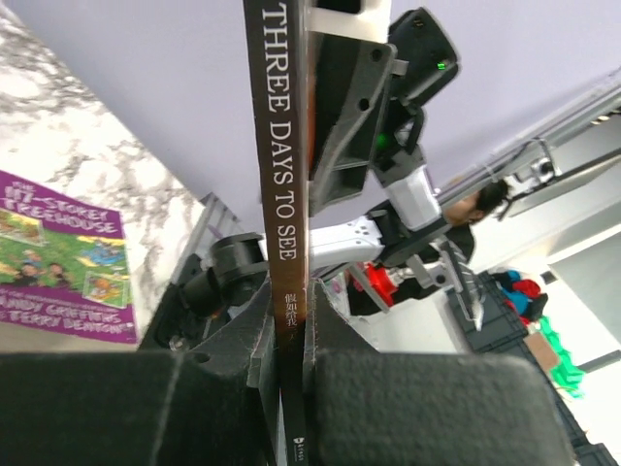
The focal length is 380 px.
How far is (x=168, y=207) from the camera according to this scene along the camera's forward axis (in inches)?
26.84

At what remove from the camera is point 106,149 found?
2.033 ft

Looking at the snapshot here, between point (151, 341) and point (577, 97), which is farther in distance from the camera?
point (577, 97)

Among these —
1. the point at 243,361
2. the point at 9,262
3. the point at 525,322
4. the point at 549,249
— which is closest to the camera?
the point at 243,361

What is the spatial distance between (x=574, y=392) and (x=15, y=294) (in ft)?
8.71

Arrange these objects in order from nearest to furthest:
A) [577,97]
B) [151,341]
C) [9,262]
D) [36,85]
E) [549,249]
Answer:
[9,262], [151,341], [36,85], [577,97], [549,249]

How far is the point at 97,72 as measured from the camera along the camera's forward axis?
0.68m

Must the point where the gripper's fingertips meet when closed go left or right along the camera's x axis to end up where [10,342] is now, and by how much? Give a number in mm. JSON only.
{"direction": "left", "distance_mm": 220}

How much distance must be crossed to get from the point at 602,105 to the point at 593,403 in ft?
6.70

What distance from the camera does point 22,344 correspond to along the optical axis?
0.938ft

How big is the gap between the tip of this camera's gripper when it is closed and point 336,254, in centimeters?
43.7

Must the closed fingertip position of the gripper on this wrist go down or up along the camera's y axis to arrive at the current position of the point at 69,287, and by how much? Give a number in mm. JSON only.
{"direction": "down", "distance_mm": 26}

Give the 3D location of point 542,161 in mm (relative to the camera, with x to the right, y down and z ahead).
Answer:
(456, -151, 750)

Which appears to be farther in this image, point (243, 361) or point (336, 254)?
point (336, 254)

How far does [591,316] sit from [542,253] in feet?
1.91

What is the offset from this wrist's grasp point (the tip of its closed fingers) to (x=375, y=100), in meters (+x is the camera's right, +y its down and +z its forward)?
(0.046, -0.107, 0.096)

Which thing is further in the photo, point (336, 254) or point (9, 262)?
point (336, 254)

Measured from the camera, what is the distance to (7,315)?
27.5 centimetres

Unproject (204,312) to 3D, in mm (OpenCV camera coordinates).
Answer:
(-163, 110, 564)

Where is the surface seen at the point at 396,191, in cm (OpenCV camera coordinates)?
(10.3, -5.7, 47.7)

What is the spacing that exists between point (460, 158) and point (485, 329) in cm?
203.2

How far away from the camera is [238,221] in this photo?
2.874ft

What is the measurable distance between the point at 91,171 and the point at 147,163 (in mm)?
142

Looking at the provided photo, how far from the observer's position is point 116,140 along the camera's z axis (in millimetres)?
656

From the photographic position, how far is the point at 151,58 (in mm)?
674

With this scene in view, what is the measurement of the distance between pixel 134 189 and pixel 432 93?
1.614 ft

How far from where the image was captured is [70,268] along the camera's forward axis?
1.168ft
